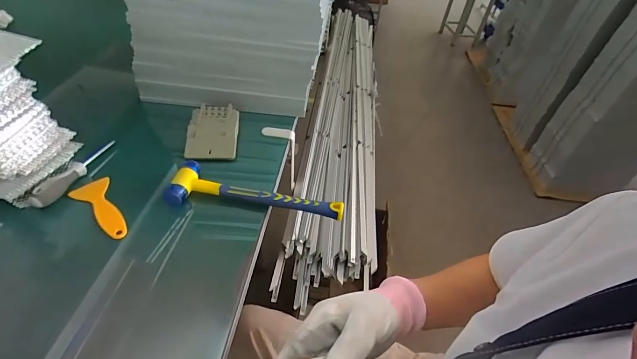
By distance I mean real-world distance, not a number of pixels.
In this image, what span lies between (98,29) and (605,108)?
2050 mm

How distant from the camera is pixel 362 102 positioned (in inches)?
43.34

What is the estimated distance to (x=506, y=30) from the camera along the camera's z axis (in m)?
2.273

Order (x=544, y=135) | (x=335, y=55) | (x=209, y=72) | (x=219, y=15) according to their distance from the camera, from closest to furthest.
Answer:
(x=219, y=15), (x=209, y=72), (x=335, y=55), (x=544, y=135)

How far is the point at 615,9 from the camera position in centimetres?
138.5

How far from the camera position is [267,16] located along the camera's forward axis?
0.563 metres

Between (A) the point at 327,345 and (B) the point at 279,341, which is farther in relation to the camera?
(B) the point at 279,341

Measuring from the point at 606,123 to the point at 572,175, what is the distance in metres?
0.309

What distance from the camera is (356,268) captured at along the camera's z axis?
676 mm

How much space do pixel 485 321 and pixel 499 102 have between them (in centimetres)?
242.2

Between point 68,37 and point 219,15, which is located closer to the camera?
point 219,15

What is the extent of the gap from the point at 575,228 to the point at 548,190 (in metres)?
1.792

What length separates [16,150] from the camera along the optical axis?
1.581ft

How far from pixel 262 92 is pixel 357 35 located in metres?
0.862

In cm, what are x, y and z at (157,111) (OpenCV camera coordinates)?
(-33.8, -14.3, 72.1)

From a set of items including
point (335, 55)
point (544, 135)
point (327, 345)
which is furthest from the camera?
point (544, 135)

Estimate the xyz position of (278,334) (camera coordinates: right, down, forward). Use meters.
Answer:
(-0.069, 0.266, 0.589)

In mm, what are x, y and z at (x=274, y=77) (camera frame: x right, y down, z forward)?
(-83, -193, 653)

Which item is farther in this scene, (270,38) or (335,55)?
(335,55)

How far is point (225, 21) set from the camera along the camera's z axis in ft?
1.914

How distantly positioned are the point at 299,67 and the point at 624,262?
0.541 metres

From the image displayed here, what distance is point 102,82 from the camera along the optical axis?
3.983 ft

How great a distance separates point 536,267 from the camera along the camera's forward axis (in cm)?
26.5
